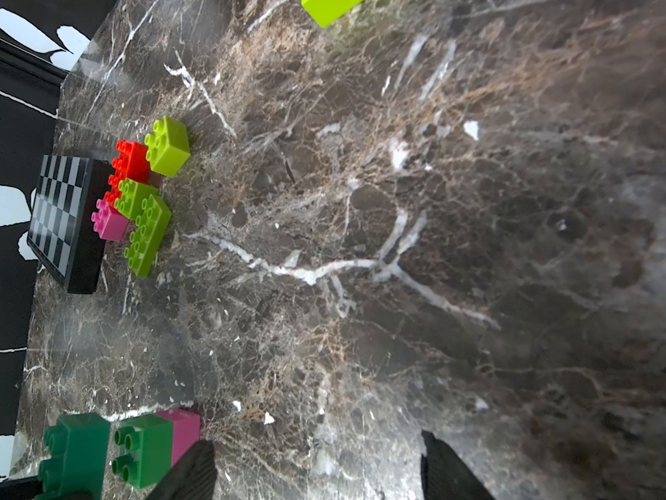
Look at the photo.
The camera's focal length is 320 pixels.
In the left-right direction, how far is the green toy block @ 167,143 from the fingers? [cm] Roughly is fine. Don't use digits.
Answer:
left by twelve centimetres
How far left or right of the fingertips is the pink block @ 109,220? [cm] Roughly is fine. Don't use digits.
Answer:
left by twenty-one centimetres
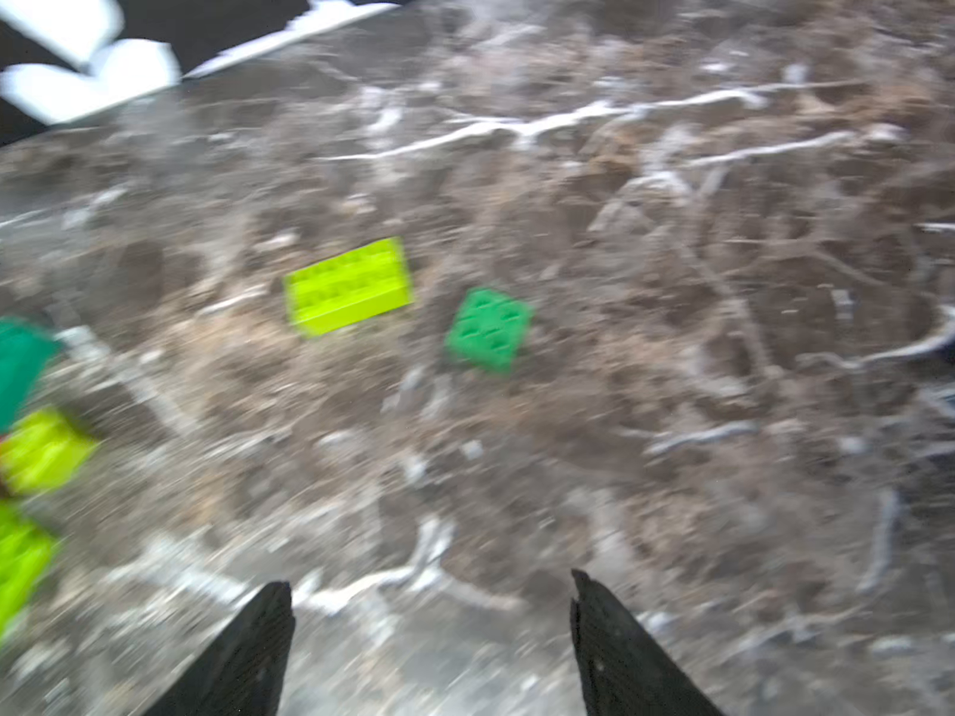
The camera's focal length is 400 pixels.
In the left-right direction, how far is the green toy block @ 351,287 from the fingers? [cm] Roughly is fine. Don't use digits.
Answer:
left by four centimetres
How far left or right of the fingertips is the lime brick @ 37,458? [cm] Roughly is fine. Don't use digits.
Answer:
left by twenty-two centimetres
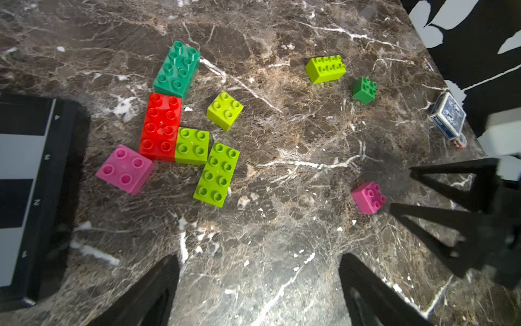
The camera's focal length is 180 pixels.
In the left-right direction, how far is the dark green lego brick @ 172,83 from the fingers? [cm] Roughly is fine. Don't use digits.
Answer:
left by nine centimetres
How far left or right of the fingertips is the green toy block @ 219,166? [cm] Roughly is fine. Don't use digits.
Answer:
left by four centimetres
